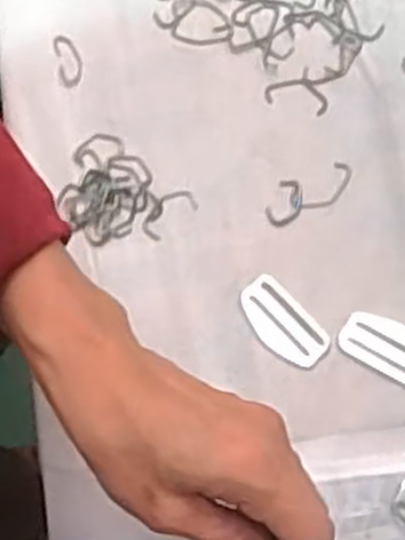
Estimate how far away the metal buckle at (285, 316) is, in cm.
51.6
